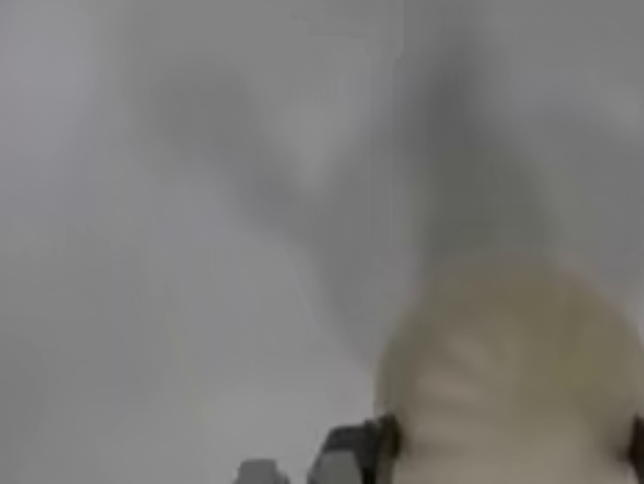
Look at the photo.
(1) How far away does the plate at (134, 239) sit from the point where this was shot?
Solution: 0.277 meters, roughly.
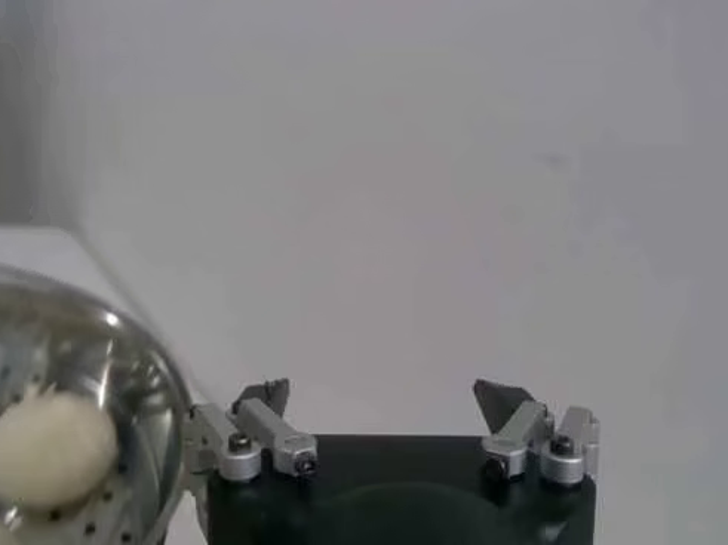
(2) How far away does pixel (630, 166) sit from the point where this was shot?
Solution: 0.326 meters, roughly.
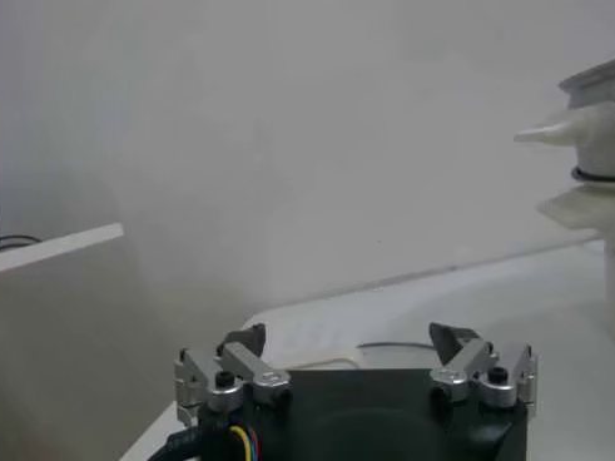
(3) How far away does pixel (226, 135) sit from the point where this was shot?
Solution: 0.702 meters, roughly.
